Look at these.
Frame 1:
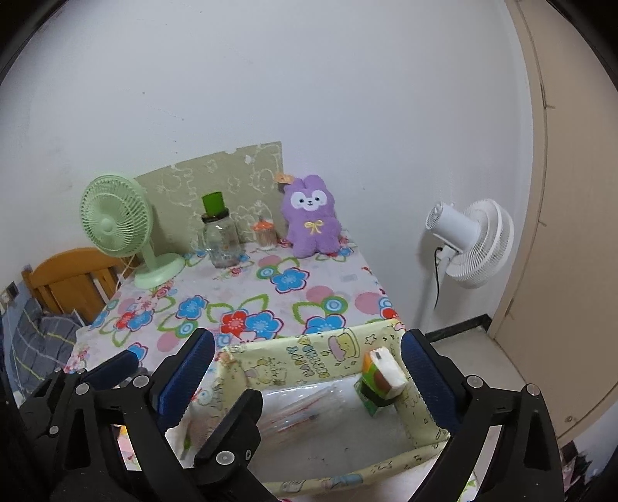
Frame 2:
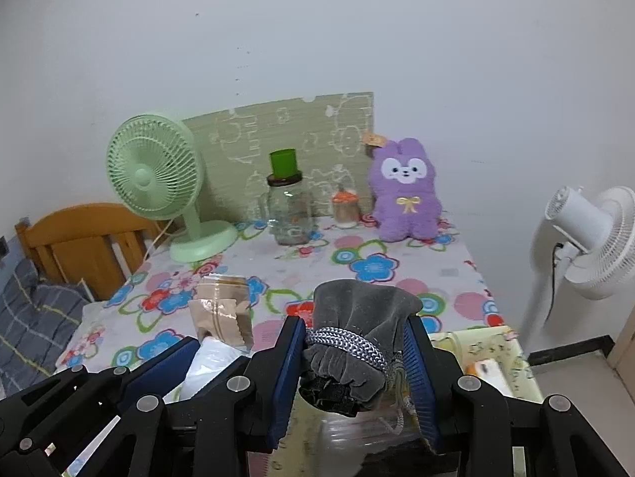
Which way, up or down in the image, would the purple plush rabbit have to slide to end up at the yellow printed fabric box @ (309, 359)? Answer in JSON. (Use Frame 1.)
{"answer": "down"}
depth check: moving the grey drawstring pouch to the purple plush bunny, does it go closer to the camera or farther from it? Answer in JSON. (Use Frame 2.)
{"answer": "farther"}
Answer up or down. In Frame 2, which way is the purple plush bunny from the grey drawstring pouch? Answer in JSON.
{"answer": "up"}
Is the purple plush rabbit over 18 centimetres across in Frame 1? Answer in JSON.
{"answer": false}
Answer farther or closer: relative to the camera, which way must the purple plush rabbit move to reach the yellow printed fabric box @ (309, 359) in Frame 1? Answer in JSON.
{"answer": "closer"}
